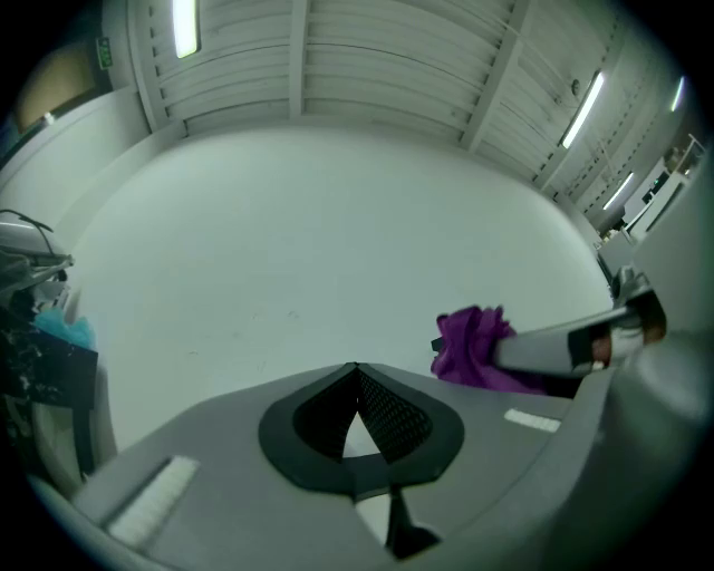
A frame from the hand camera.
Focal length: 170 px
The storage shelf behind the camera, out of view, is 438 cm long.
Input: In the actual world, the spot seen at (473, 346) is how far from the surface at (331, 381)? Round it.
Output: 10 centimeters.
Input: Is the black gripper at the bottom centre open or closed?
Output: Its fingertips look closed, meeting at the far end.
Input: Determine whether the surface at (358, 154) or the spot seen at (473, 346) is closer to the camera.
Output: The spot seen at (473, 346).
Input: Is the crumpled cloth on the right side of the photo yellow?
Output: No, the crumpled cloth on the right is purple.
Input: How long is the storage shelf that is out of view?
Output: 438 cm
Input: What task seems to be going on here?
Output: Handling or wiping with a cloth
